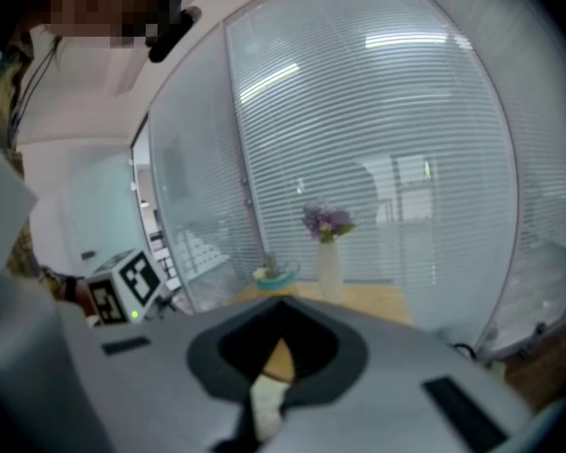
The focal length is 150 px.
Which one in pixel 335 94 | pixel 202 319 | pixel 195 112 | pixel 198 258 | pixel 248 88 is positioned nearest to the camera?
pixel 202 319

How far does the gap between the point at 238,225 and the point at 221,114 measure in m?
0.577

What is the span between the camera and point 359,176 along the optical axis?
1.429 ft

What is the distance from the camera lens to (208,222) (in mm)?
818

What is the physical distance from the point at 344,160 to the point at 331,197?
0.131 metres

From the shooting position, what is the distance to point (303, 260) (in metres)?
0.601

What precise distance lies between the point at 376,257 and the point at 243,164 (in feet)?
2.105

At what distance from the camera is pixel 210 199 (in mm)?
768

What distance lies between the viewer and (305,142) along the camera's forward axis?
1.592 ft

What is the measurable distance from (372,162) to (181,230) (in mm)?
1206

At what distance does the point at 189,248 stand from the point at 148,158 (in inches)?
77.20

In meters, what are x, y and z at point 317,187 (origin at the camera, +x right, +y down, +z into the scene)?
(0.122, -0.135, 0.508)

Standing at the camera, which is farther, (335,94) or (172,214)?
(172,214)

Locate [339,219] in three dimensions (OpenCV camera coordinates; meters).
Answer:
(0.133, -0.016, 0.342)

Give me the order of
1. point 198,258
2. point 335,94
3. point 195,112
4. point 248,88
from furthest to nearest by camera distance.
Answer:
point 198,258 > point 195,112 > point 248,88 > point 335,94

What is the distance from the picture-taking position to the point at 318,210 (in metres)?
0.367

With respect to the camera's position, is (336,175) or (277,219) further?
(277,219)

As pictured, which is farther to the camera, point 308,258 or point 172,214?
point 172,214

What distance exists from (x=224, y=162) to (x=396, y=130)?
70.7 cm

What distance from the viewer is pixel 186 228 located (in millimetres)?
949

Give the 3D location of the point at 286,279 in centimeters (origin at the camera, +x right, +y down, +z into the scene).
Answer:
(1.0, 12.9, 35.5)

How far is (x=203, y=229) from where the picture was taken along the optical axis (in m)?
0.855

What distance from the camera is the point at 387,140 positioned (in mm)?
366
